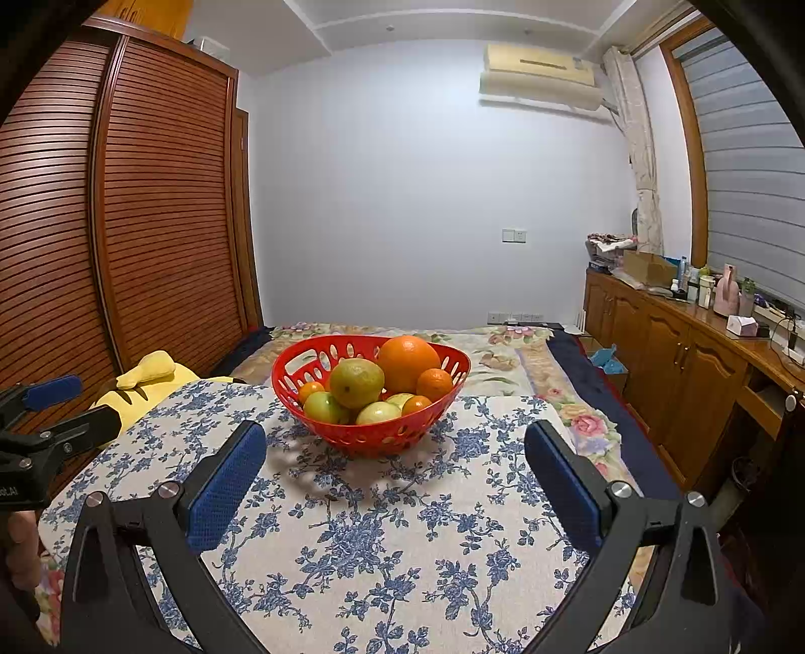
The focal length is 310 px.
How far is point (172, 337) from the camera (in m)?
0.891
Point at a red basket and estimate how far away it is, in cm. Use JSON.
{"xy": [392, 436], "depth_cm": 29.6}
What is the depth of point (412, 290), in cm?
217.4
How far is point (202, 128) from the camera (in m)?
0.852
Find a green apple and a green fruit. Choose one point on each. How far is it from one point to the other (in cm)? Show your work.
Green apple: at (378, 412), depth: about 31.8 cm
Green fruit: at (356, 380), depth: about 31.9 cm
Gap in the image plane: about 4.0 cm
Depth gap = 31.9 - 31.8 = 0.1 cm
Total distance = sqrt(gap in the image plane^2 + depth gap^2) = sqrt(4.0^2 + 0.1^2) = 4.0 cm
